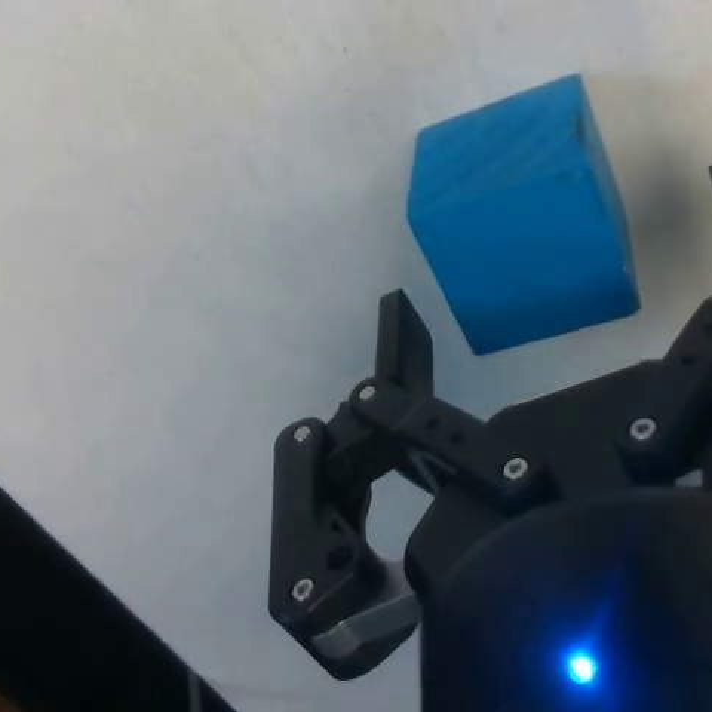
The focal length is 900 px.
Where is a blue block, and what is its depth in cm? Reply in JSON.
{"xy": [525, 212], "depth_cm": 22.0}
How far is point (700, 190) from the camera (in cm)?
26.9
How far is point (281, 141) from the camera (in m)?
0.271
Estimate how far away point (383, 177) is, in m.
0.276
